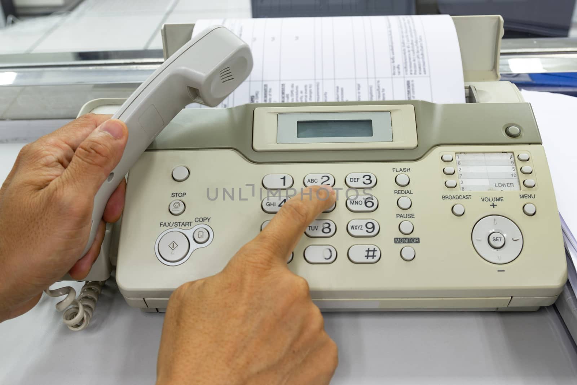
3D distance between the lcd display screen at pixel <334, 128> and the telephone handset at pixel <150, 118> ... 129 millimeters
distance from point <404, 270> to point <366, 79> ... 164 millimeters
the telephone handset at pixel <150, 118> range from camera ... 399 millimeters
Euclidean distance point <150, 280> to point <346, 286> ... 123 millimeters
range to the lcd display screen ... 418 millimeters
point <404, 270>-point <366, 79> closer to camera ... point <404, 270>
